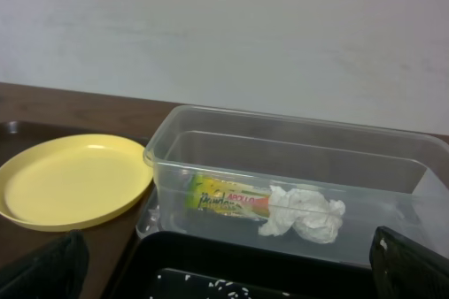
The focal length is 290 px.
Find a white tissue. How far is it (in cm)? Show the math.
Pixel: (301, 210)
Edges: (269, 210), (341, 220)
Apparent size = √((341 - 269)² + (220 - 210)²) = 73 px
Actual size ≈ 6.5 cm
Depth = focal length × actual size / apparent size = 290 × 6.5 / 73 = 25.8 cm
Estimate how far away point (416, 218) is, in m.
0.247
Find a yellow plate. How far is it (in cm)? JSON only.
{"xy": [73, 181], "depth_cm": 36.4}
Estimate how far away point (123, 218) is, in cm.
31.8
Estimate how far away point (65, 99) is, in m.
0.595
